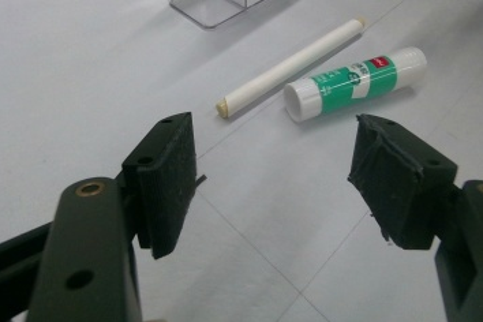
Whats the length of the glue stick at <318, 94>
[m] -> 0.097
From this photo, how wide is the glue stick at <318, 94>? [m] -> 0.022
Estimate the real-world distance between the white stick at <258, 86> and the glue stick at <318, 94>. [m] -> 0.042
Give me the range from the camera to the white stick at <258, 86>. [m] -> 0.198
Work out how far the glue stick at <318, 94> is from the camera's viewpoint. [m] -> 0.178
